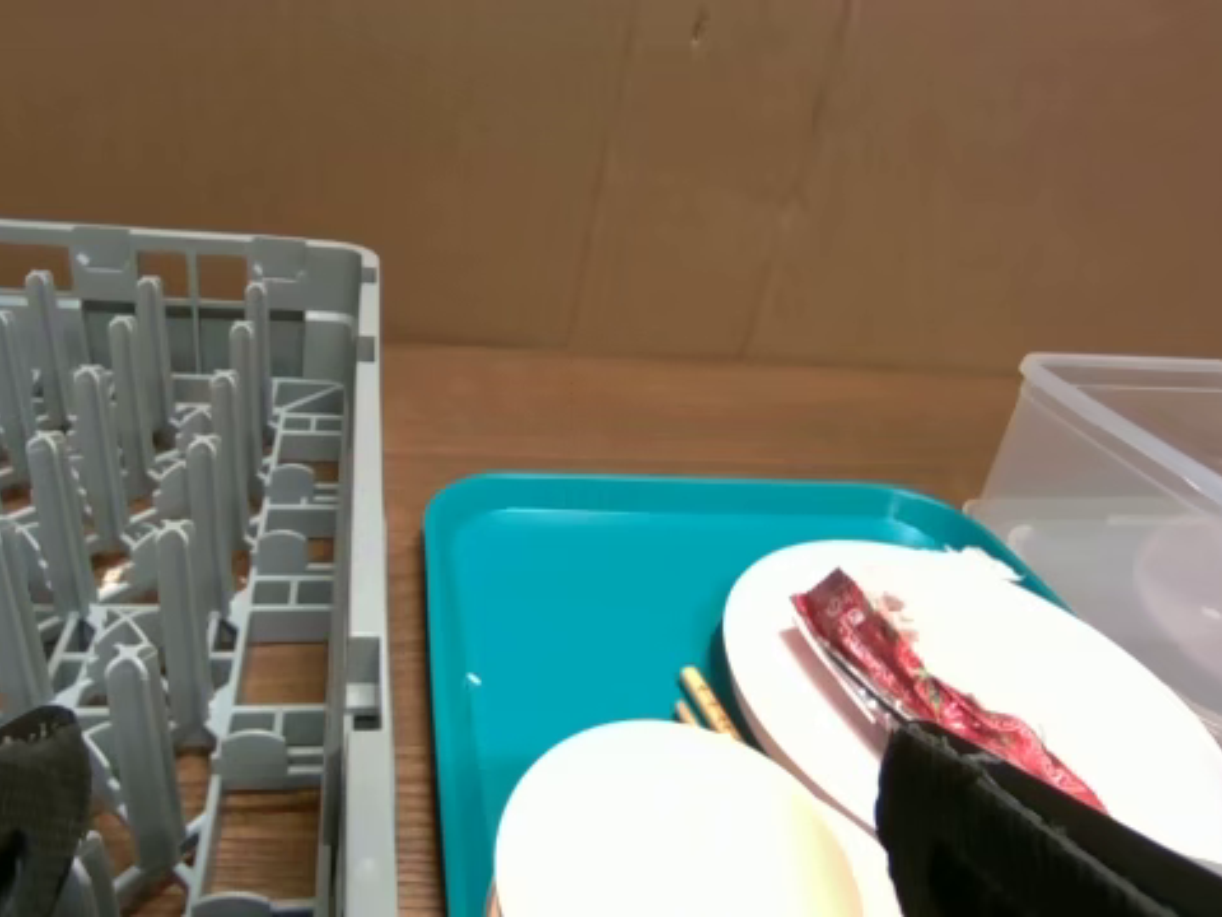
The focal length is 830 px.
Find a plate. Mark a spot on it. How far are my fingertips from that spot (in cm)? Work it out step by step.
Where the fingertips would meet: pixel (480, 754), depth ~ 9.5 cm
Plate: pixel (658, 826), depth ~ 17.5 cm
Ahead = object depth - fingertip depth = 17.5 - 9.5 = 8.0 cm
Right of the fingertips ~ 3.7 cm
Down from the fingertips ~ 4.4 cm
Distance = sqrt(ahead**2 + right**2 + down**2) = sqrt(8.0**2 + 3.7**2 + 4.4**2) = 9.9 cm
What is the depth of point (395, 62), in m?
0.511
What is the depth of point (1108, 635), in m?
0.393
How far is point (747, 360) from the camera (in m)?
0.653
